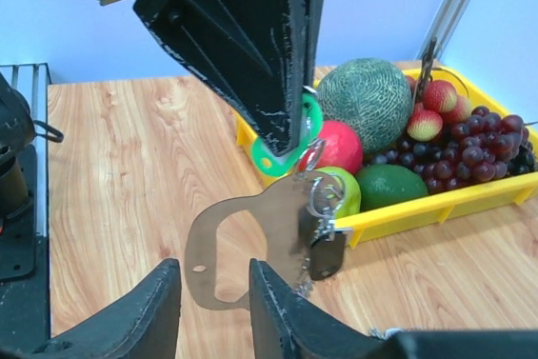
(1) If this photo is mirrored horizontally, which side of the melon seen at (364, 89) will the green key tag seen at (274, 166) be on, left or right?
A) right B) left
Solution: A
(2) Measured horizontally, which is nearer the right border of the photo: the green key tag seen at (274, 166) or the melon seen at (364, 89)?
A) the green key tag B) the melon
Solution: B
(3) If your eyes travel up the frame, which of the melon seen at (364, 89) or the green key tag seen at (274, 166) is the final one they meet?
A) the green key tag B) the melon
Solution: B
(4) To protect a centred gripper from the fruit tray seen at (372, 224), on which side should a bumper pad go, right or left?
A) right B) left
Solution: A
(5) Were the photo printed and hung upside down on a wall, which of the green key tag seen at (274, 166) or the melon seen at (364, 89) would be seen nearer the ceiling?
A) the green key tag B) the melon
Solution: A
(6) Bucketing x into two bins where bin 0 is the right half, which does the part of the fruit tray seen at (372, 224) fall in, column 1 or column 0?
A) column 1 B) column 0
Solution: B
